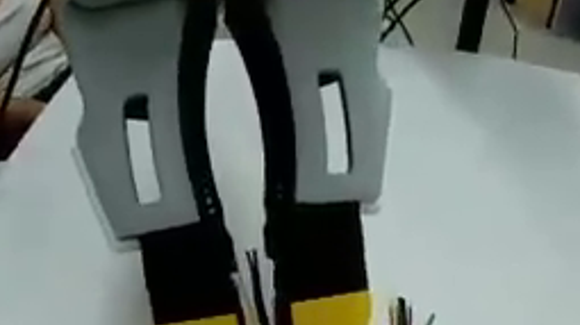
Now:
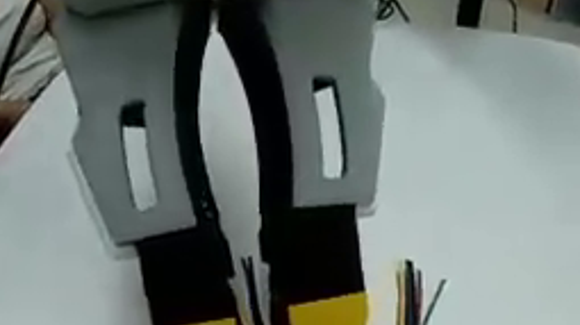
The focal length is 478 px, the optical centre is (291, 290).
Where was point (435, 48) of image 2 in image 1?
[435, 73]
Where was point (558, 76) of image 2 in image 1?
[554, 105]
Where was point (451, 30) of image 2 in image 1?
[451, 55]
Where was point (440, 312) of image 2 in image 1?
out of view
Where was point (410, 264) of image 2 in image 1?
[402, 301]
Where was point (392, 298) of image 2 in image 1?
out of view
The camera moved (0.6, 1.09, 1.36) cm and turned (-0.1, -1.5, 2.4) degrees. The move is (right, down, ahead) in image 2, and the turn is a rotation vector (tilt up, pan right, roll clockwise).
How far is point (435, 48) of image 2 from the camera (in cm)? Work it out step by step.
In image 1: (435, 73)
Lens distortion: too large to triangulate
Estimated depth ≈ 38.8 cm
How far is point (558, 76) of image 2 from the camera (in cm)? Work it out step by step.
In image 1: (554, 105)
Lens distortion: too large to triangulate
Estimated depth ≈ 36.6 cm
